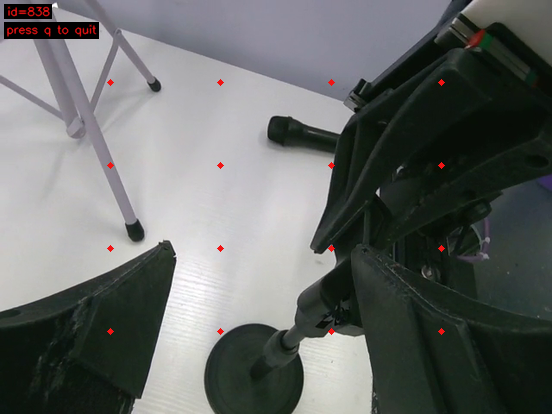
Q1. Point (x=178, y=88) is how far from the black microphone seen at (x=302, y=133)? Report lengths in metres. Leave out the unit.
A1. 0.246

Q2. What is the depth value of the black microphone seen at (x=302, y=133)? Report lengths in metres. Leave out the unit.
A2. 0.570

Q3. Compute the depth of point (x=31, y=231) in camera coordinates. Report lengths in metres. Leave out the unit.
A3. 0.410

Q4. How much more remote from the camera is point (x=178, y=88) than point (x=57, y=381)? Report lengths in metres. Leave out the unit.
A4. 0.544

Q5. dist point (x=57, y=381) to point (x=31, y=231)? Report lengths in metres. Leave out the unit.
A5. 0.425

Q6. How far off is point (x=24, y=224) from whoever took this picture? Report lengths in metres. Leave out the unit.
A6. 0.414

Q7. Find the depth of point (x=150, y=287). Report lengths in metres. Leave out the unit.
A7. 0.123

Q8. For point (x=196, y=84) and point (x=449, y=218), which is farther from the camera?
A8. point (x=196, y=84)

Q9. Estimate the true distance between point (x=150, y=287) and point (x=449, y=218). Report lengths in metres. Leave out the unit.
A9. 0.455

